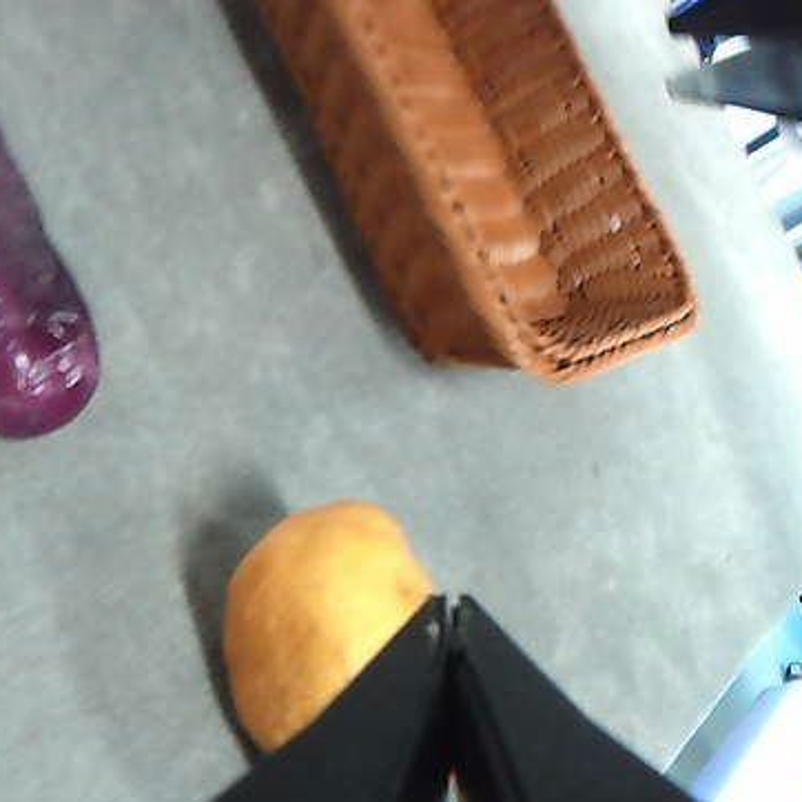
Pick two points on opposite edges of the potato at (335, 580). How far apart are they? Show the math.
Real size ≈ 6.3 cm
Edges: (228, 688), (395, 521)
Apparent size = √((395 - 228)² + (688 - 521)²) = 236 px
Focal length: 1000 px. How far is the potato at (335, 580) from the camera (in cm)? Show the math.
Depth = focal length × real size / apparent size = 1000 × 6.3 / 236 = 26.7 cm
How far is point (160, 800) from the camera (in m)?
0.253
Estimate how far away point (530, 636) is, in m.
0.390
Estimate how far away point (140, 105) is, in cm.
34.5
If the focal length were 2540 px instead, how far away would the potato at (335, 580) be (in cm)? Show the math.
Depth = focal length × real size / apparent size = 2540 × 6.3 / 236 = 67.8 cm
